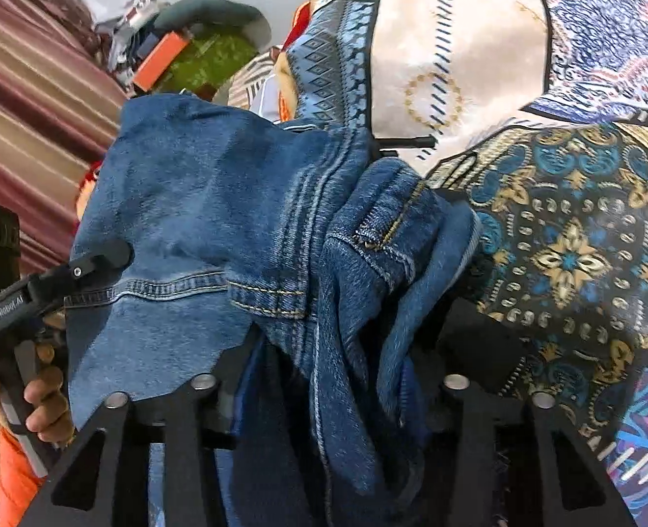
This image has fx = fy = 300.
[request] Need the farther of the surface at (190, 457) and the surface at (503, 344) from the camera.
[reply] surface at (503, 344)
[request] Nearer to camera: the bed near (580, 219), or the surface at (318, 57)?
[reply] bed near (580, 219)
[request] Please compute the straight-line distance between the bed near (580, 219) and the surface at (98, 219). Give it in millimeters. Roughly is fine. Just the number.
[reply] 263
[request] Less than 90 mm between the lens and the surface at (98, 219)? Yes or no?
[reply] No.
[request] Does the surface at (573, 362) lie beyond 56 mm of the camera? Yes or no?
[reply] Yes.
[request] Depth of the surface at (158, 375) from the viewer (millimeters)? Roughly is fine. Just the number.
[reply] 114
[request] What depth would a depth sensor at the camera report for the surface at (467, 60) (millimeters)? Roughly is fine. Just the number.
[reply] 200
[request] How far is the surface at (318, 57) from the surface at (190, 457) (millimeters)? Roughly is fine. Just the number.
[reply] 306
